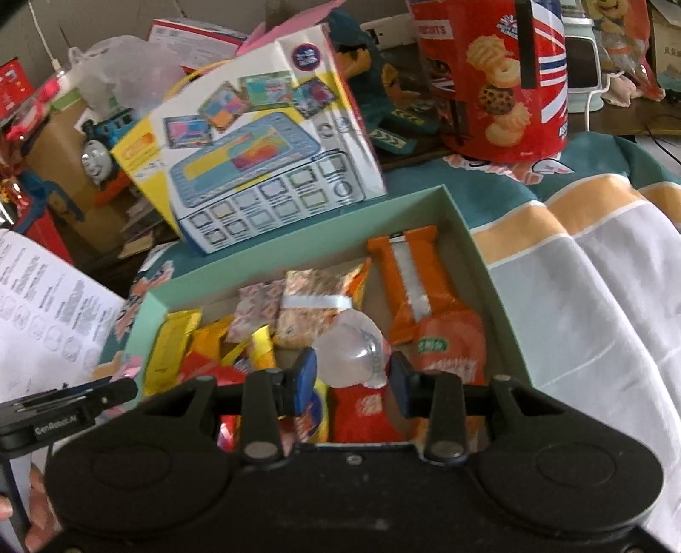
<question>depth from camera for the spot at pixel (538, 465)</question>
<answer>0.045 m</answer>
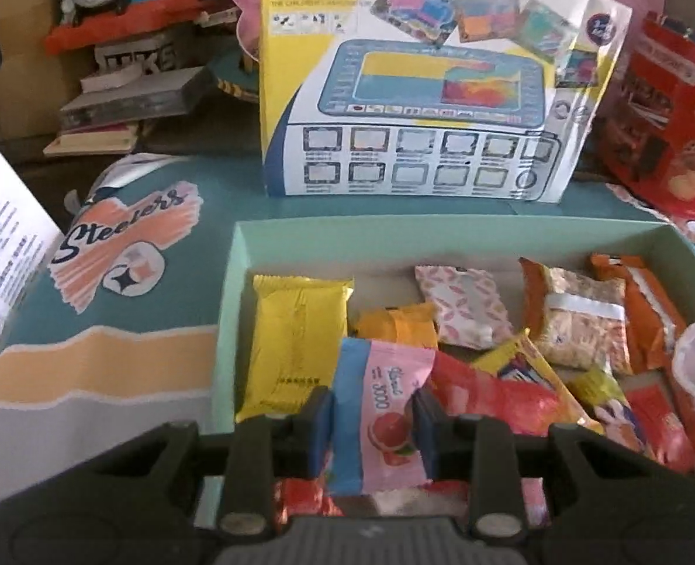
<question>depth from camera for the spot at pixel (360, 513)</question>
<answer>0.196 m</answer>
